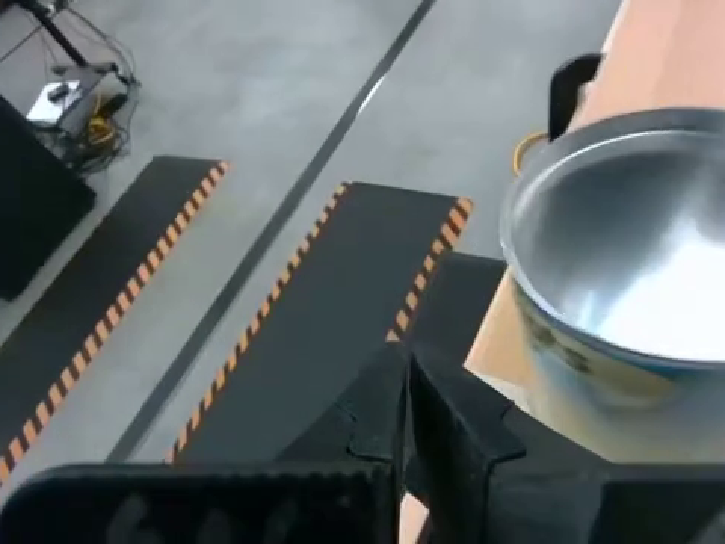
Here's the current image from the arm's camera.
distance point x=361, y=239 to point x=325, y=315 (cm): 28
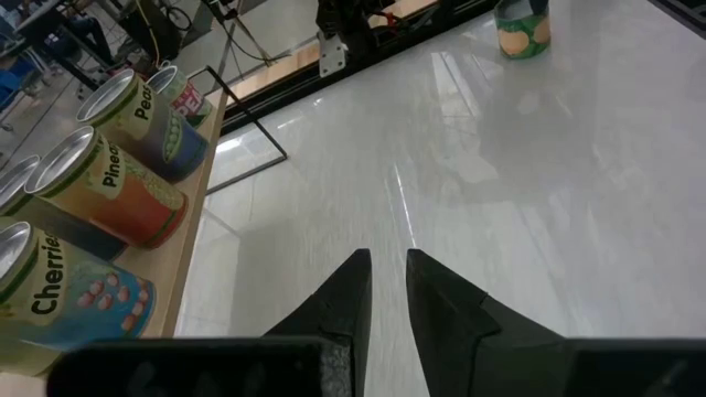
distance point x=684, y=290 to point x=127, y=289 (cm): 41
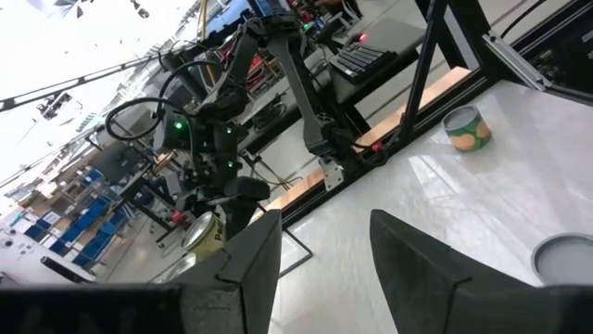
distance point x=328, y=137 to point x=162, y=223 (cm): 429
